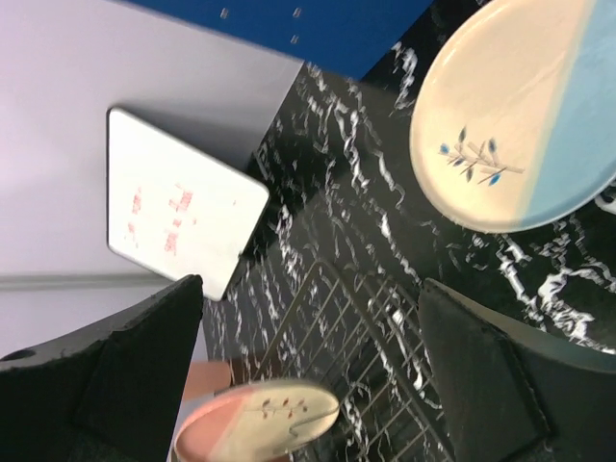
Prompt: Is the plate at (514, 135) less than 100 mm from the gripper's fingertips?
Response: no

